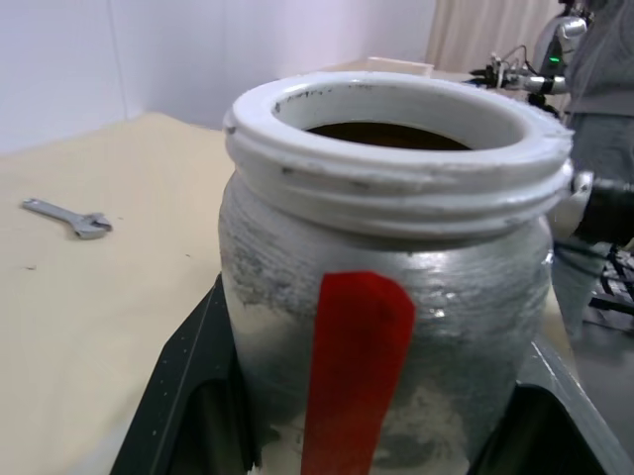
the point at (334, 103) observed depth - 6.5 cm
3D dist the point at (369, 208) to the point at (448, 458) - 4.2 cm
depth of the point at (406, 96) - 6.5 cm
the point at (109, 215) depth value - 44.4 cm
